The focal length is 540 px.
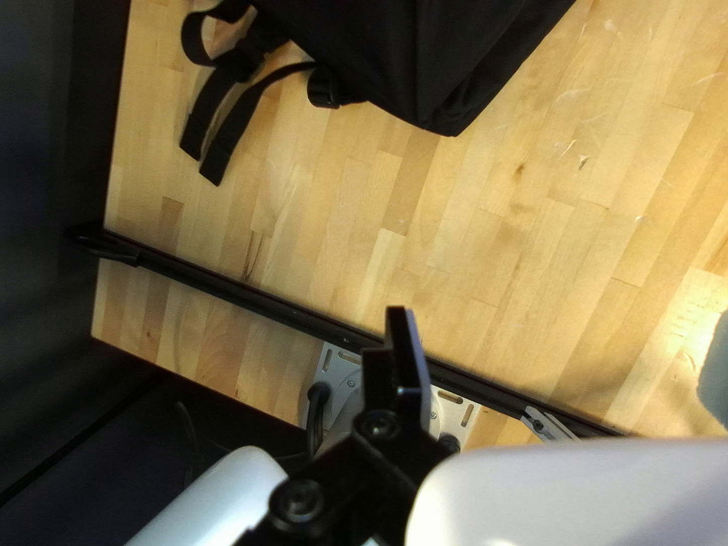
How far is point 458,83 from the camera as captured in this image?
0.431 m

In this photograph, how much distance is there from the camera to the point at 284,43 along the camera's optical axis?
0.526 m

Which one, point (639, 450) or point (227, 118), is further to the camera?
point (227, 118)

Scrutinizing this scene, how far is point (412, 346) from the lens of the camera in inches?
4.79

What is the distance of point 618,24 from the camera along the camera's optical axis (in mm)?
461

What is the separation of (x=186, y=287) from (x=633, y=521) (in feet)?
2.076

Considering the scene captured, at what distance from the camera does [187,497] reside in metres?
0.320

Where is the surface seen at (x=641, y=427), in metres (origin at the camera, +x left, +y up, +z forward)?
(-0.282, -0.157, 0.548)

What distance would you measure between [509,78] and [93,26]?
1.917ft

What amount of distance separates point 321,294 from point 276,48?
0.262 m

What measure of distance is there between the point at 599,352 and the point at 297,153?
371 mm

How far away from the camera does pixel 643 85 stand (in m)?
0.469

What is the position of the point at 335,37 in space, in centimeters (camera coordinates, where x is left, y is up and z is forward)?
(2.4, 19.4, 44.0)

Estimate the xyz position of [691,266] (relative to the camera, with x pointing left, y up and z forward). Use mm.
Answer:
(-299, 6, 497)

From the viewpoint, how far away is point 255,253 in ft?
1.999

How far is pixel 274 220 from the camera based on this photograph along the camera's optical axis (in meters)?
0.592

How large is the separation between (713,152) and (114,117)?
0.615 metres

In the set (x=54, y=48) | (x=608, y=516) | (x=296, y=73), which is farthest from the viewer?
(x=54, y=48)

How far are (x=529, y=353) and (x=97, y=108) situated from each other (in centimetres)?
69.5

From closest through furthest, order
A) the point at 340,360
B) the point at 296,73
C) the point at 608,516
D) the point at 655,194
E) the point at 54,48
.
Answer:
the point at 608,516 < the point at 655,194 < the point at 296,73 < the point at 340,360 < the point at 54,48

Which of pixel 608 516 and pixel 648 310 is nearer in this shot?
pixel 608 516

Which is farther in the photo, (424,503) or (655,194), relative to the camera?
(655,194)

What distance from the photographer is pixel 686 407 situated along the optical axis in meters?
0.531
